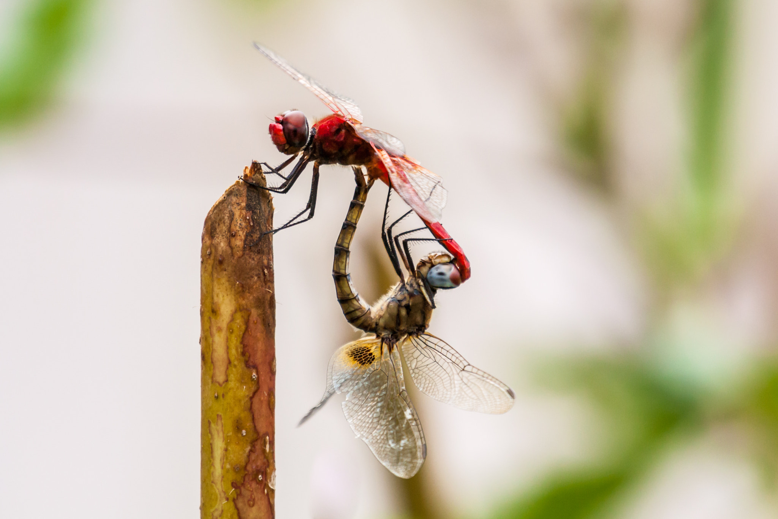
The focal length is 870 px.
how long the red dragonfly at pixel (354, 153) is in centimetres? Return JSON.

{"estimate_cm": 4.4}

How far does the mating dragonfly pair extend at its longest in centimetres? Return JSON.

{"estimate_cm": 7.0}

